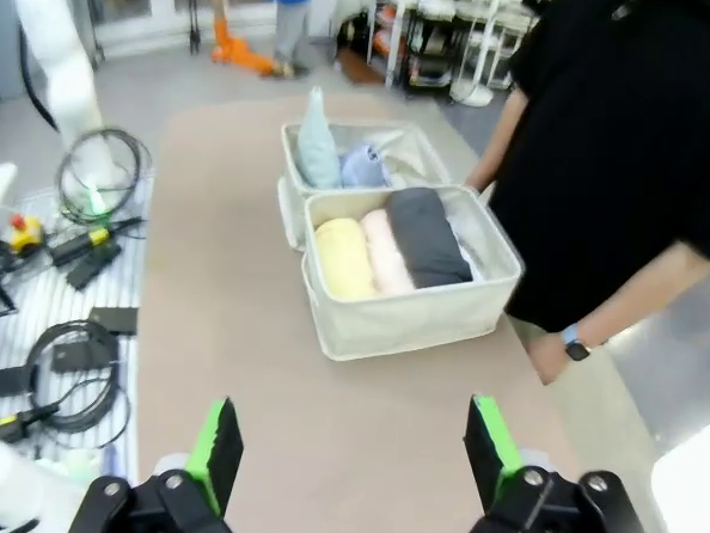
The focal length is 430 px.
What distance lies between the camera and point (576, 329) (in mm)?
640

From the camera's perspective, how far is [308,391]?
0.581 meters

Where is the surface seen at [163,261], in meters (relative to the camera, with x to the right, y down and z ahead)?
(-0.339, -0.011, 0.719)

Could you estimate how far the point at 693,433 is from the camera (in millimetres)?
1462

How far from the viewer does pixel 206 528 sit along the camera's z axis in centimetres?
8.3

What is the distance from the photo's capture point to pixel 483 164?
87.9 cm

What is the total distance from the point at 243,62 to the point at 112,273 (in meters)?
3.078

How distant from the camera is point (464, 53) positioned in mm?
3003

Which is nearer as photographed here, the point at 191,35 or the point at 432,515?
the point at 432,515

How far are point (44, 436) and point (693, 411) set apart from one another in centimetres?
240.6

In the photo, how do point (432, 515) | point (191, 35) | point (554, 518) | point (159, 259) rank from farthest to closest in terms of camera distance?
1. point (191, 35)
2. point (159, 259)
3. point (432, 515)
4. point (554, 518)

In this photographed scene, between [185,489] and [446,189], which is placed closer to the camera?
[185,489]

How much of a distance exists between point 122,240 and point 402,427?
2.561ft

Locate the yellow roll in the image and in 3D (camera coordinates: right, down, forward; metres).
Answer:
(343, 257), at (-0.016, -0.013, 0.627)

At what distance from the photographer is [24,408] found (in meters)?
0.618

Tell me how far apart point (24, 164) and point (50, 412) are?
268.8cm

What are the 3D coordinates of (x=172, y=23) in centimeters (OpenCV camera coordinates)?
(-182.9, -245.7, 362.8)

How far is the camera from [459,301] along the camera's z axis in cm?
56.6
